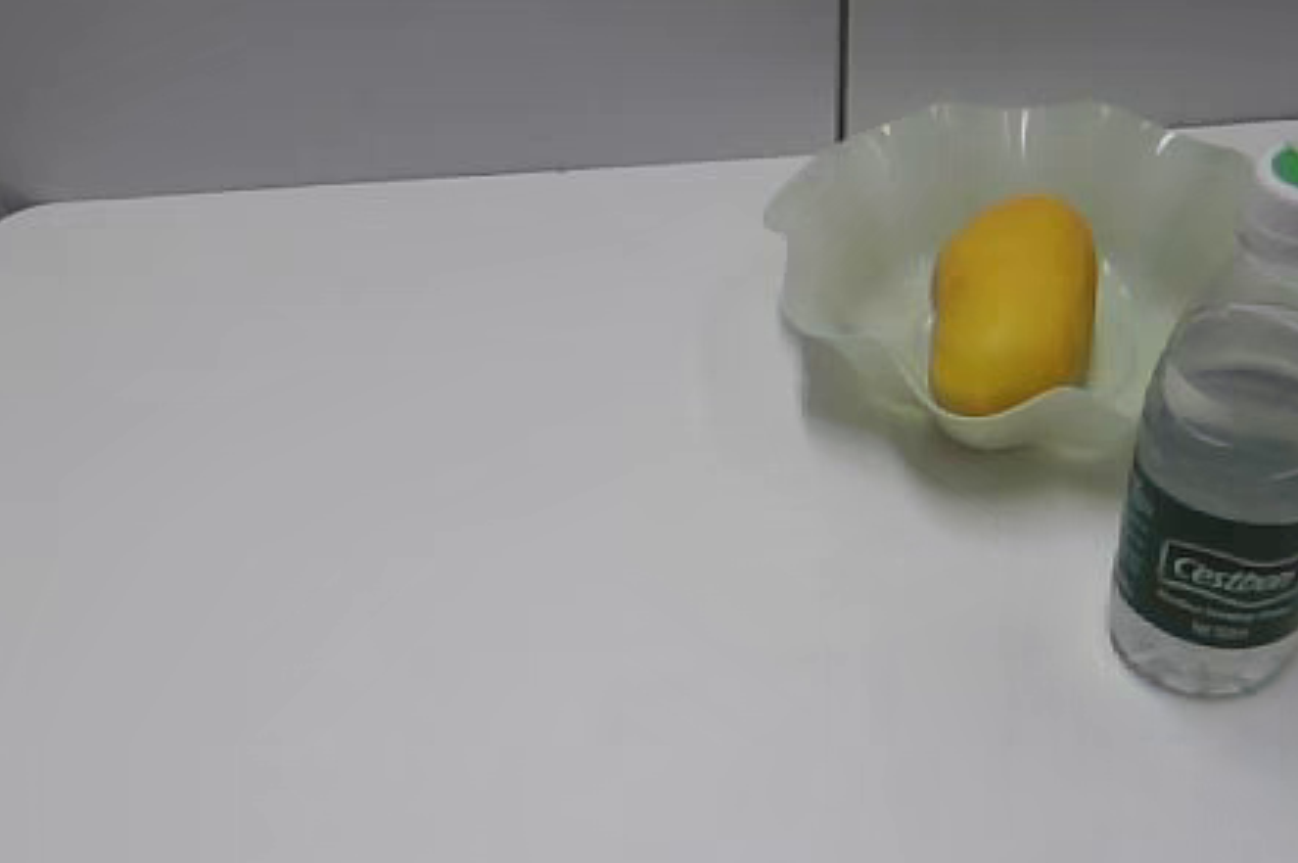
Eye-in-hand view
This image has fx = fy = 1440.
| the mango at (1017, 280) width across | 5.8 cm |
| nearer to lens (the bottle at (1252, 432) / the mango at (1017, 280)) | the bottle |
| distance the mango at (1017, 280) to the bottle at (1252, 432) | 16.6 cm |
